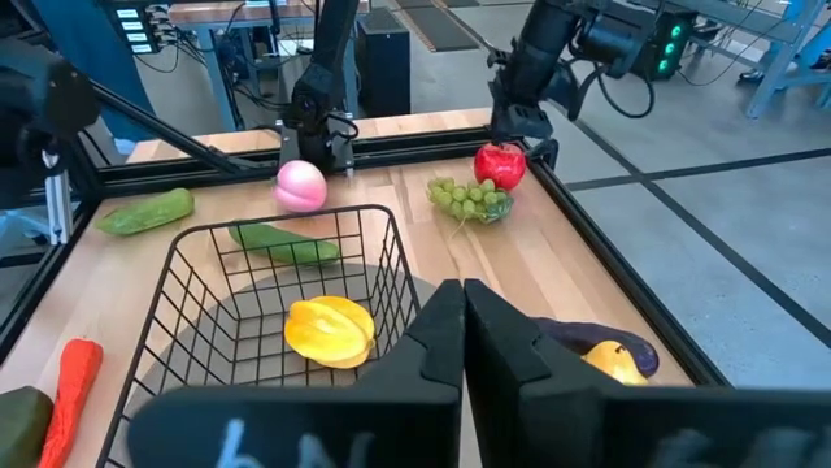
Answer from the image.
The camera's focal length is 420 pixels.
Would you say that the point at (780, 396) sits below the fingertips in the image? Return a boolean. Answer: true
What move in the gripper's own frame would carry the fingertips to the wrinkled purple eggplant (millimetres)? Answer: right: 164 mm, down: 205 mm and forward: 280 mm
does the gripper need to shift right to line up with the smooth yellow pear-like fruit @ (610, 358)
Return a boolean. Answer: true
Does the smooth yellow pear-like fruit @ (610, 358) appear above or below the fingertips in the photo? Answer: below
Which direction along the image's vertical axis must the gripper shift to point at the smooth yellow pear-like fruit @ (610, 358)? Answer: down
